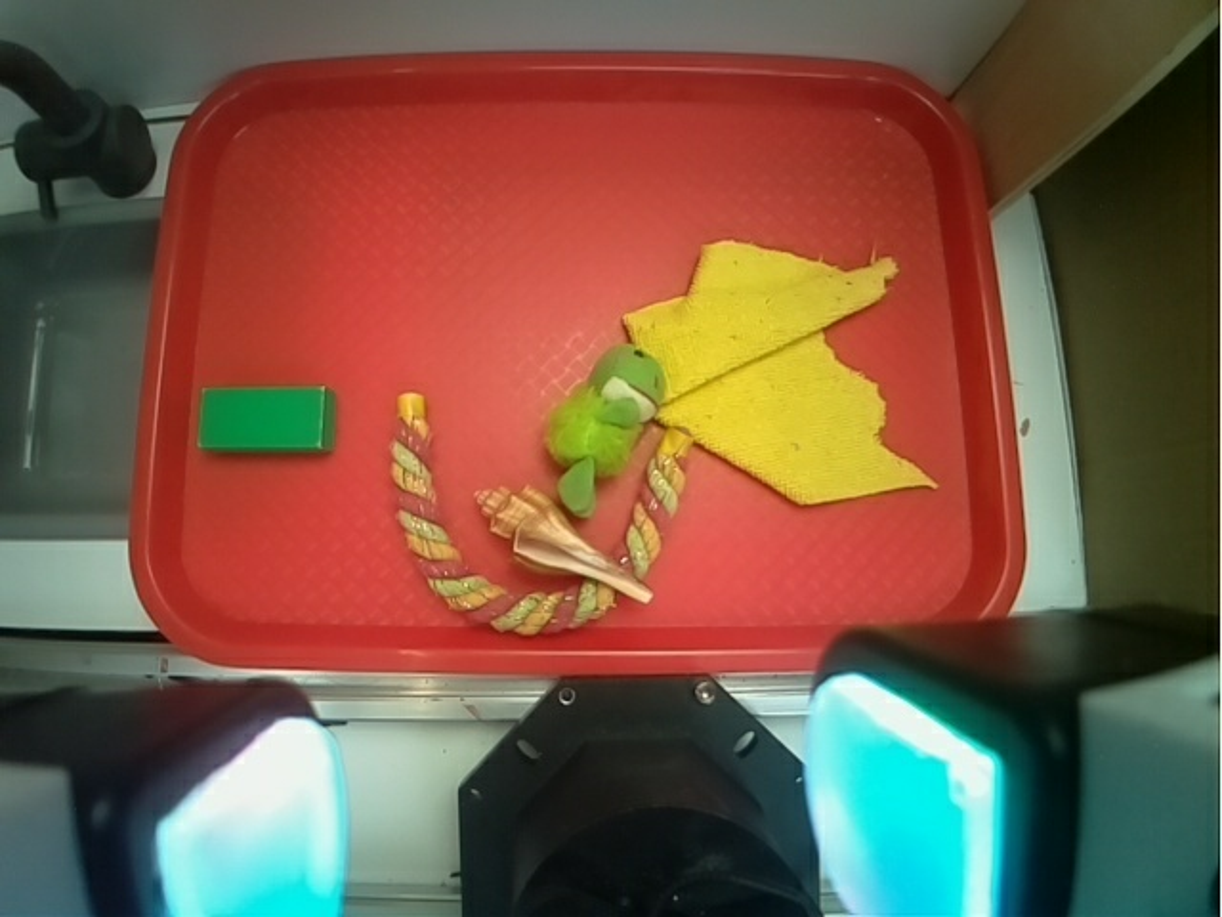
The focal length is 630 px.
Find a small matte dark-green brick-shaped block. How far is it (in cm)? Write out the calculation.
Location: (270, 419)
Edge pixels: (199, 420), (335, 420)
Apparent span = 335 - 199 = 136 px
Actual span: about 6.4 cm
Distance from the camera = focal length * actual span / apparent span = 630 * 6.4 / 136 = 29.6 cm
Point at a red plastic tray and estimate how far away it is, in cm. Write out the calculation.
Location: (575, 134)
Edge pixels: (146, 364), (1007, 364)
Apparent span = 1007 - 146 = 861 px
Actual span: about 41.0 cm
Distance from the camera = focal length * actual span / apparent span = 630 * 41.0 / 861 = 30.0 cm
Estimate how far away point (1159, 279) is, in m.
0.25
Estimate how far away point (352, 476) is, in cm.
29.4
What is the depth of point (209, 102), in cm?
30.4
